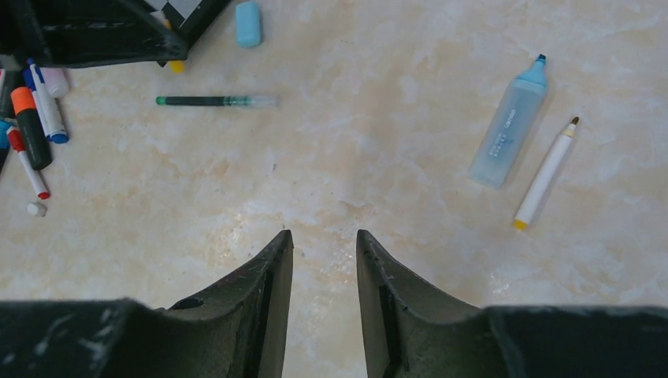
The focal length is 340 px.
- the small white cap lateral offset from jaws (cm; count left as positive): 34.2
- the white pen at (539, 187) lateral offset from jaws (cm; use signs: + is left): -14.7
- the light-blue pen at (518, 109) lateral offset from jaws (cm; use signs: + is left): -13.5
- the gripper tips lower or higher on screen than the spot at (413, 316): higher
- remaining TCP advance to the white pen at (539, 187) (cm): 7.4
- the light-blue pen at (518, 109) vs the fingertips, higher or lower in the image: higher
